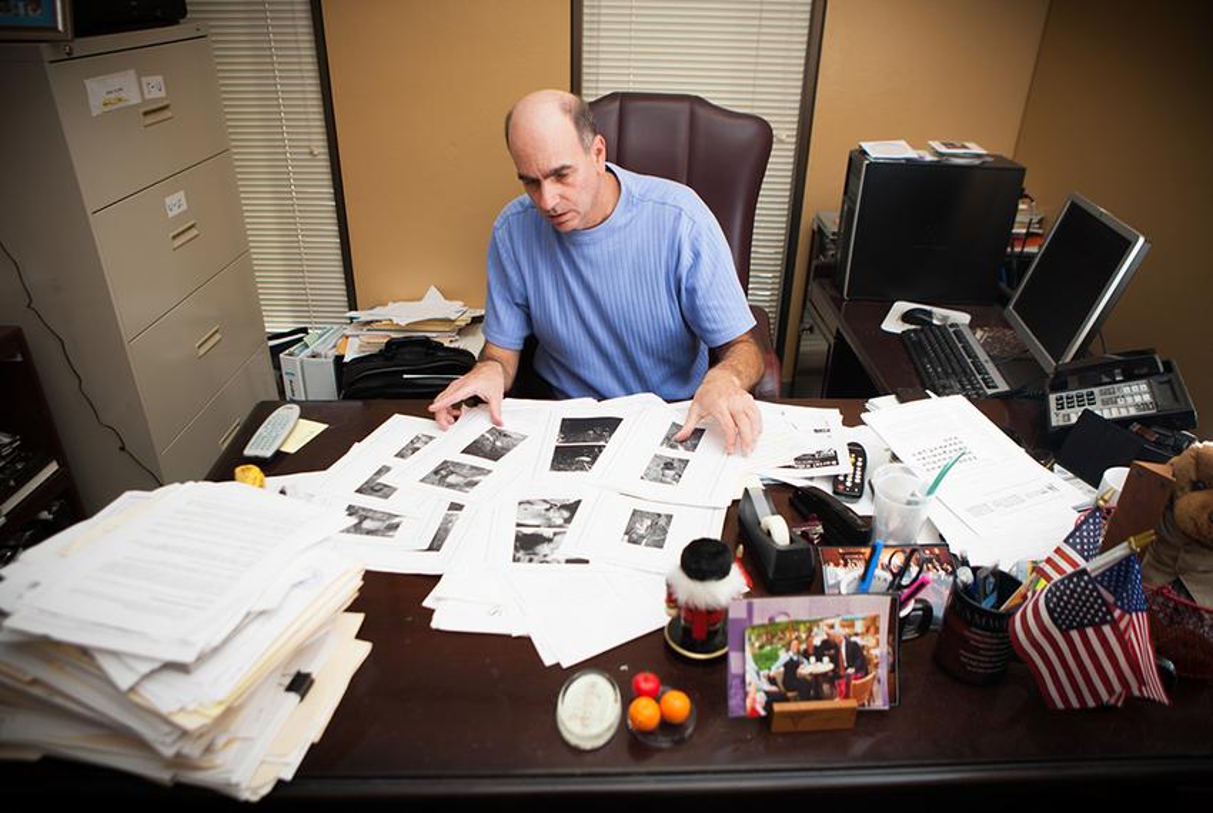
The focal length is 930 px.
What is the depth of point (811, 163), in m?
2.808
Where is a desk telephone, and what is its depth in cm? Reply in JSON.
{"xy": [1120, 392], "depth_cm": 147.9}
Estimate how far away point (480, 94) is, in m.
2.688
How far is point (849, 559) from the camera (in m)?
1.192
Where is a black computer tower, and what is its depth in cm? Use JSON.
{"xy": [925, 228], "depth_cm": 222.2}
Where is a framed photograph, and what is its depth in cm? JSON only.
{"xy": [812, 652], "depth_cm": 104.1}
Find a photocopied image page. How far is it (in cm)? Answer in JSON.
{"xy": [474, 455], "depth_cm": 144.0}
